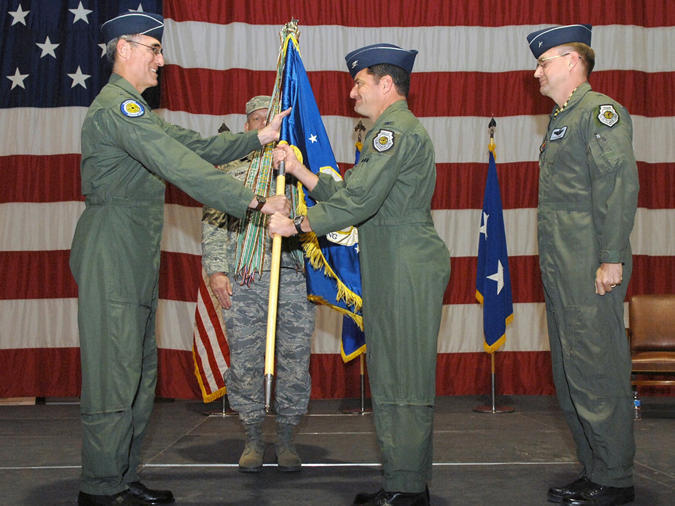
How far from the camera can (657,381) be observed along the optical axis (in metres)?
5.10

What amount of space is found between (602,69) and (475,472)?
406 cm

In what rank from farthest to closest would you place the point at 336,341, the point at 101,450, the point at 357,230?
1. the point at 336,341
2. the point at 357,230
3. the point at 101,450

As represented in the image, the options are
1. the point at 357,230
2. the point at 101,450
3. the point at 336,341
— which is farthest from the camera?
the point at 336,341

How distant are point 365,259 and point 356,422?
7.91 ft

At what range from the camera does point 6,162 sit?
602 centimetres

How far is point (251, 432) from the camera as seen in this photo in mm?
3572

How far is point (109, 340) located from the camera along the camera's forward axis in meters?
2.70

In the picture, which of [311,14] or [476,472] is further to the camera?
[311,14]

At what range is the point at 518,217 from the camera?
6053 millimetres

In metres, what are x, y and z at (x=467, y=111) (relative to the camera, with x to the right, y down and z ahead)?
(1.07, -1.17, 6.14)

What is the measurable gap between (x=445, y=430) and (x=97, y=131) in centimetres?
282

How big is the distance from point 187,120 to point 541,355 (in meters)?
3.43

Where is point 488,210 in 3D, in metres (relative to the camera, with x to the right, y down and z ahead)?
(1.14, -0.32, 5.60)

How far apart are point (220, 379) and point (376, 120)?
300 centimetres

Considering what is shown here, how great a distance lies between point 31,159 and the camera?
601 centimetres

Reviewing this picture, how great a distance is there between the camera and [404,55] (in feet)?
9.24

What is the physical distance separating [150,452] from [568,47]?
2.82 meters

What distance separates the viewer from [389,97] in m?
2.85

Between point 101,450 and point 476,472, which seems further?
point 476,472

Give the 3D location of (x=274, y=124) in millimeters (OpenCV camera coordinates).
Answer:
(-265, -541, 3150)

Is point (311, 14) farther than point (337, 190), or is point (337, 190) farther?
point (311, 14)

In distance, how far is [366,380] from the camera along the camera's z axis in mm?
5964
